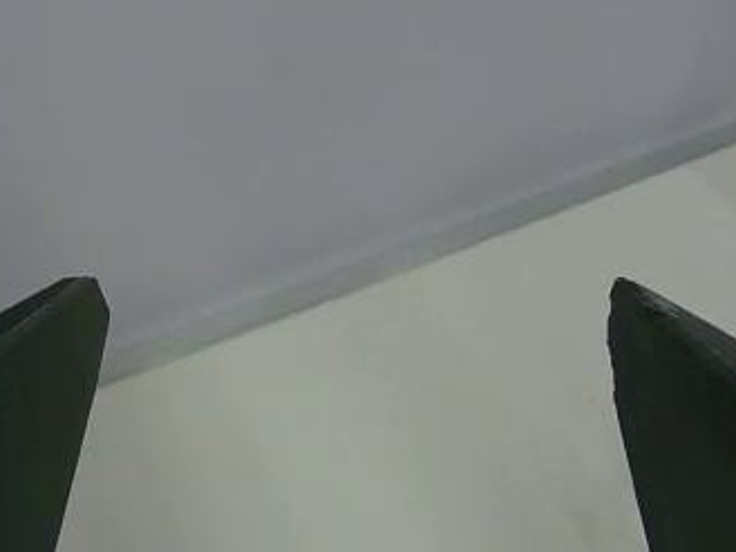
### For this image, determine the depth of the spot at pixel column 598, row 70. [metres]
Its depth is about 0.687 metres.

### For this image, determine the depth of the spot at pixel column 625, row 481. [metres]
Its depth is about 0.584 metres.

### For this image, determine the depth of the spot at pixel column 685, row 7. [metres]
Its depth is about 0.680 metres.

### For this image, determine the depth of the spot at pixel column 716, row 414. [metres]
Its depth is about 0.106 metres.

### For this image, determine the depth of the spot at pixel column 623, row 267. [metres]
Its depth is about 0.697 metres.

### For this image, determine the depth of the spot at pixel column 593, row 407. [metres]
Its depth is about 0.618 metres.

